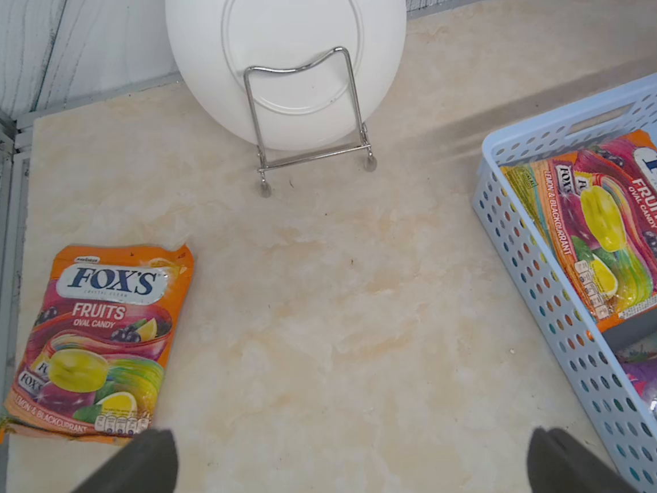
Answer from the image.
What's the grasp width for the orange candy bag seen at [92, 369]?
=> 4.6 inches.
